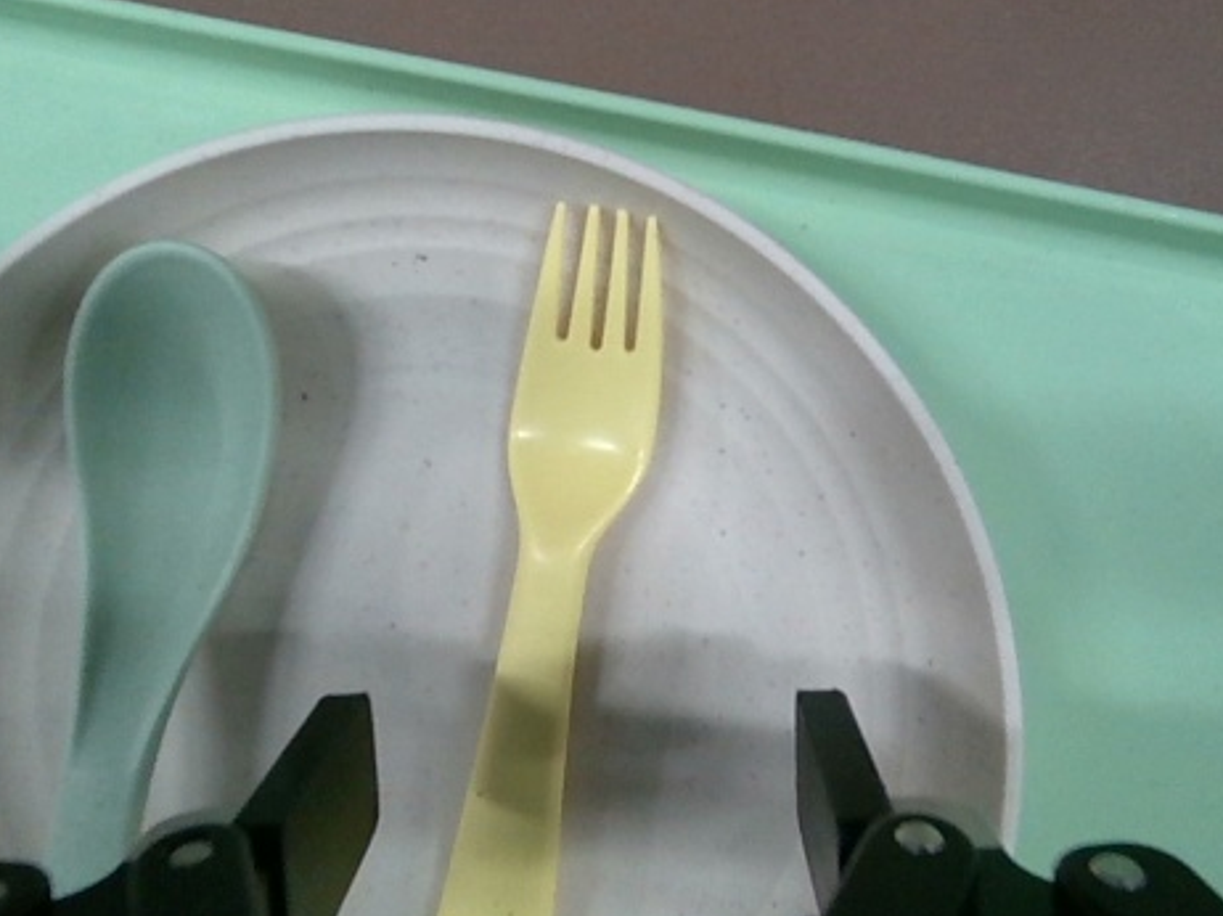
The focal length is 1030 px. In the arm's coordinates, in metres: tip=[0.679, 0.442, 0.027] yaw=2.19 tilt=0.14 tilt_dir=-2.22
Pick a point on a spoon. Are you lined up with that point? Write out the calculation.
Spoon: at (173, 395)
Where the gripper would land: (596, 696)
Offset right in the image ~ -0.072 m
Offset up in the image ~ 0.055 m
Image right, in the arm's axes = (cos(yaw), sin(yaw)) = (cos(2.19), sin(2.19)) = (-0.580, 0.814)
Image up, in the arm's axes = (-sin(yaw), cos(yaw)) = (-0.814, -0.580)
Move = offset right * image right + offset up * image up = -0.072 * (-0.580, 0.814) + 0.055 * (-0.814, -0.580) = (-0.003, -0.091) m
Goal = tip + move = (0.679, 0.442) + (-0.003, -0.091) = (0.676, 0.351) m
Distance to move = sqrt((-0.003)**2 + (-0.091)**2) = 0.091 m
Lined up (within 0.02 m)? 0.091 >= 0.02, so no
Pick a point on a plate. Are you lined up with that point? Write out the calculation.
Plate: at (795, 544)
Where the gripper would land: (596, 696)
Offset right in the image ~ 0.036 m
Offset up in the image ~ 0.027 m
Image right, in the arm's axes = (cos(yaw), sin(yaw)) = (cos(2.19), sin(2.19)) = (-0.580, 0.814)
Image up, in the arm's axes = (-sin(yaw), cos(yaw)) = (-0.814, -0.580)
Move = offset right * image right + offset up * image up = 0.036 * (-0.580, 0.814) + 0.027 * (-0.814, -0.580) = (-0.043, 0.014) m
Goal = tip + move = (0.679, 0.442) + (-0.043, 0.014) = (0.636, 0.456) m
Distance to move = sqrt((-0.043)**2 + 0.014**2) = 0.045 m
Lined up (within 0.02 m)? 0.045 >= 0.02, so no
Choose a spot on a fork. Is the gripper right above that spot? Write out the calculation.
Fork: at (588, 377)
Where the gripper would land: (596, 696)
Offset right in the image ~ 0.000 m
Offset up in the image ~ 0.057 m
Image right, in the arm's axes = (cos(yaw), sin(yaw)) = (cos(2.19), sin(2.19)) = (-0.580, 0.814)
Image up, in the arm's axes = (-sin(yaw), cos(yaw)) = (-0.814, -0.580)
Move = offset right * image right + offset up * image up = 0.000 * (-0.580, 0.814) + 0.057 * (-0.814, -0.580) = (-0.046, -0.033) m
Goal = tip + move = (0.679, 0.442) + (-0.046, -0.033) = (0.633, 0.409) m
Distance to move = sqrt((-0.046)**2 + (-0.033)**2) = 0.057 m
Lined up (within 0.02 m)? 0.057 >= 0.02, so no
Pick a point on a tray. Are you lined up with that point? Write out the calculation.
Tray: at (1219, 424)
Where the gripper would land: (596, 696)
Offset right in the image ~ 0.113 m
Offset up in the image ~ 0.047 m
Image right, in the arm's axes = (cos(yaw), sin(yaw)) = (cos(2.19), sin(2.19)) = (-0.580, 0.814)
Image up, in the arm's axes = (-sin(yaw), cos(yaw)) = (-0.814, -0.580)
Move = offset right * image right + offset up * image up = 0.113 * (-0.580, 0.814) + 0.047 * (-0.814, -0.580) = (-0.104, 0.065) m
Goal = tip + move = (0.679, 0.442) + (-0.104, 0.065) = (0.575, 0.507) m
Distance to move = sqrt((-0.104)**2 + 0.065**2) = 0.123 m
Lined up (within 0.02 m)? 0.123 >= 0.02, so no
